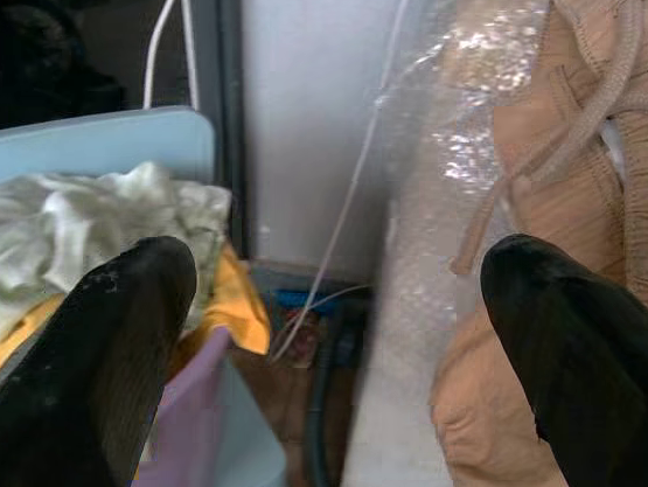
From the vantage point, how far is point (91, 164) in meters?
0.51

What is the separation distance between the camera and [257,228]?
1047 mm

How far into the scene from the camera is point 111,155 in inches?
20.34

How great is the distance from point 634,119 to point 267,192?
0.78 m

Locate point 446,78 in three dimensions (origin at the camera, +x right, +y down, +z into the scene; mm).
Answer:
(95, -127, 363)

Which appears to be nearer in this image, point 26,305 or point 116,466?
point 116,466

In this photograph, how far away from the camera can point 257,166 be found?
959 millimetres

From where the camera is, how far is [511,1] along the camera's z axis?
13.13 inches

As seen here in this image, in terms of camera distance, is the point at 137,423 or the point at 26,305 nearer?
the point at 137,423

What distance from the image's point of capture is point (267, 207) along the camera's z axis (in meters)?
1.01

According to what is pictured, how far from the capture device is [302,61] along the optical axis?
86.4cm

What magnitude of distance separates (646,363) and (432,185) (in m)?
0.34

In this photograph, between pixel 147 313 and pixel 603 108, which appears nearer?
pixel 147 313

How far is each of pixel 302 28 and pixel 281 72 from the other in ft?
0.28

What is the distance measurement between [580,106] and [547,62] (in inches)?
1.59

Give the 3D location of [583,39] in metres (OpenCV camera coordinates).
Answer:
(0.158, -0.125, 0.287)

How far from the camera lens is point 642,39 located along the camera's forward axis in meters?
0.27

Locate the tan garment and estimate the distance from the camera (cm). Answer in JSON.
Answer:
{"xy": [564, 189], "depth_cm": 29.3}
